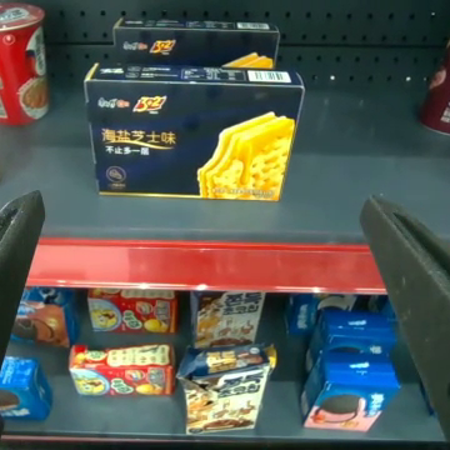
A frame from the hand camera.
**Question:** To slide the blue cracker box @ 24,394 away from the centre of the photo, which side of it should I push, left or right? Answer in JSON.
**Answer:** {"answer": "right"}

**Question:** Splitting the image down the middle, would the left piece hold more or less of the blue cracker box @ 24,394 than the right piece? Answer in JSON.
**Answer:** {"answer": "more"}

